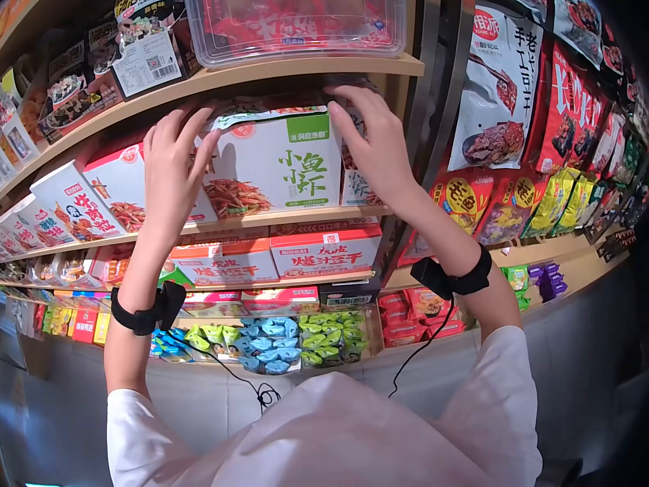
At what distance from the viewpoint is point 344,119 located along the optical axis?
0.715ft

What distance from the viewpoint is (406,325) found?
811 millimetres

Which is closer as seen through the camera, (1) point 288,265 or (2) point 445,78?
(2) point 445,78

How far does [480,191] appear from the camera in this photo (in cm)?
51.8

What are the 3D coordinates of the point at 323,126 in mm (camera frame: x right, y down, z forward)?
(1, -126, 251)

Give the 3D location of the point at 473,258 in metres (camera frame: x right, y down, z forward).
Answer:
(0.167, 0.016, 0.241)

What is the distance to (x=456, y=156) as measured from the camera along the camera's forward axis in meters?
0.378

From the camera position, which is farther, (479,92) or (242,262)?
(242,262)

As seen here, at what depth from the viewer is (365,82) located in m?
0.328

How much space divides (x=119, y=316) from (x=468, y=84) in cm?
58.9

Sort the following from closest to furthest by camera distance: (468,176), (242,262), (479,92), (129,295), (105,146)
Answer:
(129,295) → (105,146) → (479,92) → (242,262) → (468,176)

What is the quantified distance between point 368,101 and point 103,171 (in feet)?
1.121

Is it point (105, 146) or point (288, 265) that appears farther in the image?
point (288, 265)

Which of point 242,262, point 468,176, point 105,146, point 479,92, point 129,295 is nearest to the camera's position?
point 129,295

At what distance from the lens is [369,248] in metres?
0.475

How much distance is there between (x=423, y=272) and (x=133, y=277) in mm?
339

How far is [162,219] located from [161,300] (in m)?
0.115

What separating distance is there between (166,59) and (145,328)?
289mm

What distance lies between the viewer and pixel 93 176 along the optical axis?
227 millimetres

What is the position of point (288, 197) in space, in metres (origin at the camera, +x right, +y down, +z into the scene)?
(-0.049, -0.063, 0.333)

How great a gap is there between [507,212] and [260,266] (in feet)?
2.302

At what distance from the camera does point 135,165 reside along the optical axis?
0.238 meters

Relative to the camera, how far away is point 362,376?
140.4cm
